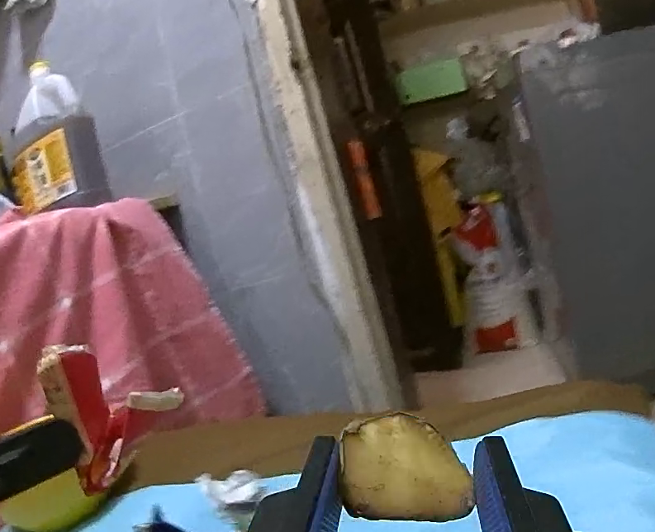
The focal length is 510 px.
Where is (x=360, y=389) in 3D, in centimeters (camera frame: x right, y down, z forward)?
(5.0, 19.4, 78.3)

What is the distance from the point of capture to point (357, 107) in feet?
4.879

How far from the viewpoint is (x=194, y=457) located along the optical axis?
377mm

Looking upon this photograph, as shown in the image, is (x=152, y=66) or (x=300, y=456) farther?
(x=152, y=66)

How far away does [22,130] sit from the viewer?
0.615 meters

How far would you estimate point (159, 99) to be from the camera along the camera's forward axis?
768 millimetres

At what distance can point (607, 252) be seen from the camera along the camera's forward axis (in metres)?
0.955

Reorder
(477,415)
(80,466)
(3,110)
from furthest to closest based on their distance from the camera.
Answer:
(3,110)
(477,415)
(80,466)

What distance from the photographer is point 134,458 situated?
16.59 inches

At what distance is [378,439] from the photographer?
11.3 cm

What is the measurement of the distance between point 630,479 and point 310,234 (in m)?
0.613

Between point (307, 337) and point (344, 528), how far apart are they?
1.763 ft

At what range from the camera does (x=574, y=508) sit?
174 mm

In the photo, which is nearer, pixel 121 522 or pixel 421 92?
pixel 121 522

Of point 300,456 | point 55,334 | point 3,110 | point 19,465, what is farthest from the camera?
point 3,110

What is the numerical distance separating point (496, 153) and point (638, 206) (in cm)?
67.2

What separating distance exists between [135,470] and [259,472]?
0.147 m

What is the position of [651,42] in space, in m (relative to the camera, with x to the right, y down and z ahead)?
(0.647, -0.493, 0.827)

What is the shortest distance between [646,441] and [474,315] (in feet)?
4.698

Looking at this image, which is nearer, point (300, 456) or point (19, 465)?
point (19, 465)

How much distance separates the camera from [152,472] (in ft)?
1.244

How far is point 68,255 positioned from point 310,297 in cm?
36.7

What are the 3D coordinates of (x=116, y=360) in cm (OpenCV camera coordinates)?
(-25.1, 10.4, 55.5)
